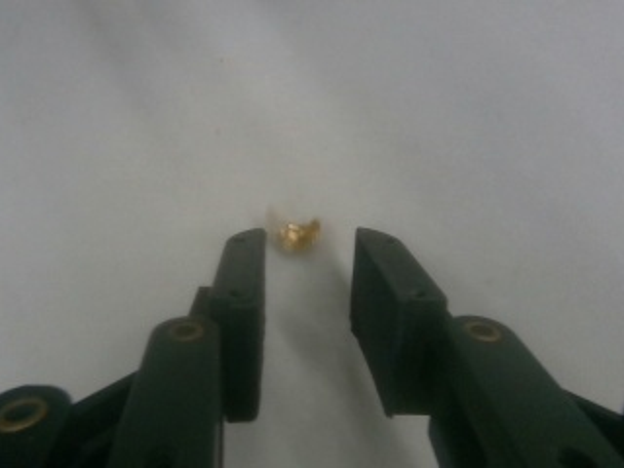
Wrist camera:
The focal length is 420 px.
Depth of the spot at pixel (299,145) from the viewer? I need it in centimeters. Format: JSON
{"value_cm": 13.1}

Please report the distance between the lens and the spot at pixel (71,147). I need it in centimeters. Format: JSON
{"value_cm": 12.8}

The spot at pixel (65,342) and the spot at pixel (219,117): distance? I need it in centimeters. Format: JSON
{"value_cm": 8.1}

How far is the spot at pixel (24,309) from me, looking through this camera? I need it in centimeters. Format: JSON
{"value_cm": 11.5}

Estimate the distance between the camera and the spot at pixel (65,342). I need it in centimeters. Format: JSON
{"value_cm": 11.4}

